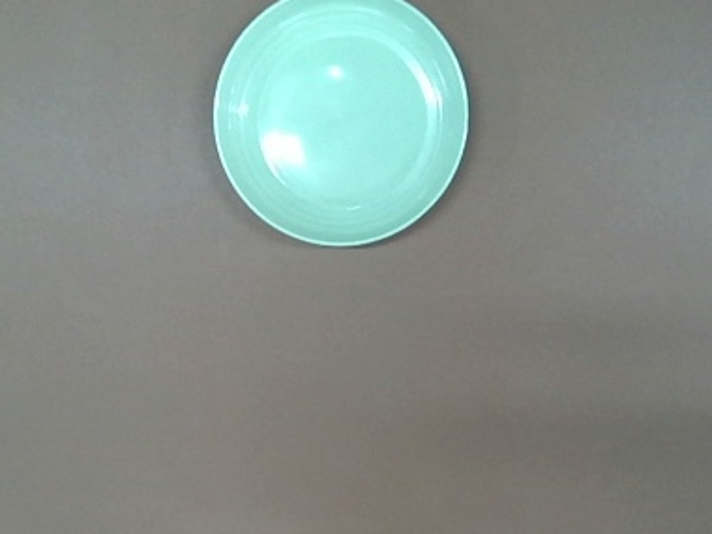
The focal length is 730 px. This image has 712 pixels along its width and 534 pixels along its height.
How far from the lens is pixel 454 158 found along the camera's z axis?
58.7 centimetres

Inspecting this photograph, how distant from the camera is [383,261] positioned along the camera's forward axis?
61.4 centimetres

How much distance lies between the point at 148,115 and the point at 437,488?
40.1cm

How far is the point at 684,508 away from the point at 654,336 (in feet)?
0.51

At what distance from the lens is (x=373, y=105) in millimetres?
604

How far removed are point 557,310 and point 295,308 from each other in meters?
0.22

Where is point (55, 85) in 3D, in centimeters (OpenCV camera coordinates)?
(-25.0, -15.0, 61.0)

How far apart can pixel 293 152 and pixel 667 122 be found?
306 mm

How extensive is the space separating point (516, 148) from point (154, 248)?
1.024 feet

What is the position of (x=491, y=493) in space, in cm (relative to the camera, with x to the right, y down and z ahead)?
(11.9, 19.9, 62.3)

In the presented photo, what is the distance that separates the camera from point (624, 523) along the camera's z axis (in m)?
0.62

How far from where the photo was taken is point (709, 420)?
0.62 meters

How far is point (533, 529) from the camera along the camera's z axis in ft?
2.05

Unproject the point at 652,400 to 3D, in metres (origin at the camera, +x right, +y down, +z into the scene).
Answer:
(0.254, 0.115, 0.619)

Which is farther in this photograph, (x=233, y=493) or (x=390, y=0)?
(x=233, y=493)

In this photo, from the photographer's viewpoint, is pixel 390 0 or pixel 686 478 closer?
pixel 390 0

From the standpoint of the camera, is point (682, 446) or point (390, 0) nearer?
point (390, 0)

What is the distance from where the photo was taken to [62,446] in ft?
2.05

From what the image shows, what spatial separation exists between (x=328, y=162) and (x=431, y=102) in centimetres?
9.6

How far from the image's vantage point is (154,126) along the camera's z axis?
611 mm

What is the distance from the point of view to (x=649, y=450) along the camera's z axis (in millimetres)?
621
